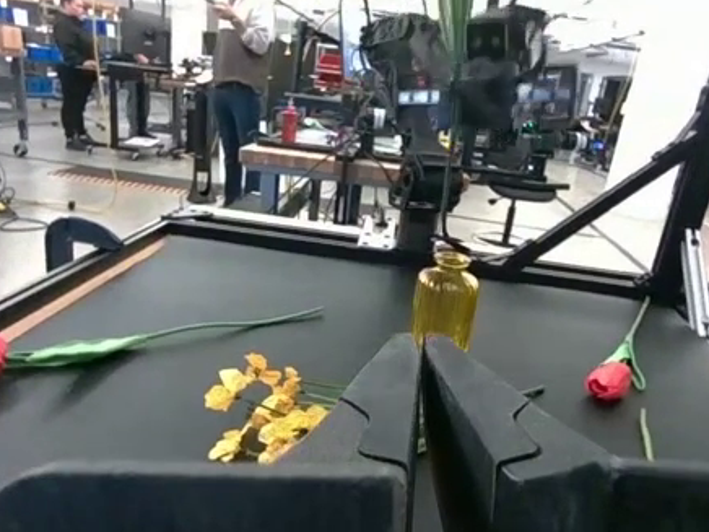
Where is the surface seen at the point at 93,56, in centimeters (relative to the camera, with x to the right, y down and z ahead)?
(-233.9, -188.3, 480.9)

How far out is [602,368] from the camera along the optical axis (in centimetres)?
48.0

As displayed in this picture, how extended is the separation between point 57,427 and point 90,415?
22 millimetres

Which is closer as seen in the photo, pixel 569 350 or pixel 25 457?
pixel 25 457

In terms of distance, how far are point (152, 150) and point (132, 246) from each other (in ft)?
17.171

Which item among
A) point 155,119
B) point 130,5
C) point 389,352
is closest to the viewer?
point 389,352

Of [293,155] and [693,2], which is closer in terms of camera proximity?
[293,155]

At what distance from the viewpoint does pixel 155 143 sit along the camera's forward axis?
5397 millimetres

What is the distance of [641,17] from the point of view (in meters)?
3.912

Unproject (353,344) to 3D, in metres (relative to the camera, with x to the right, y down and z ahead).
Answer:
(0.000, 0.078, 0.530)

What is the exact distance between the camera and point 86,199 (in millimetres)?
4087

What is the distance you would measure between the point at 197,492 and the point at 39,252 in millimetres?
3570

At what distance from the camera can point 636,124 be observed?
13.293 ft

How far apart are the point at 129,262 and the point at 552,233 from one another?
0.569m

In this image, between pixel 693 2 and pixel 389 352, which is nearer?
pixel 389 352

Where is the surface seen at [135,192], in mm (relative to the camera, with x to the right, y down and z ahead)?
(-1788, -599, 4387)

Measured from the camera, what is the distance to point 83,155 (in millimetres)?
5368

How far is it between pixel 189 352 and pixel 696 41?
15.188ft

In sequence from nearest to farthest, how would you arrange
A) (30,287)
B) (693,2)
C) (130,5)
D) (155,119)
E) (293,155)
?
(30,287), (293,155), (693,2), (130,5), (155,119)

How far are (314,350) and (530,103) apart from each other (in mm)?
314

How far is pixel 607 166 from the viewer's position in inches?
168.61

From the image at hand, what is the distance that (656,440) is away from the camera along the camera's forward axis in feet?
1.371

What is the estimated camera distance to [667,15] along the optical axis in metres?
3.851
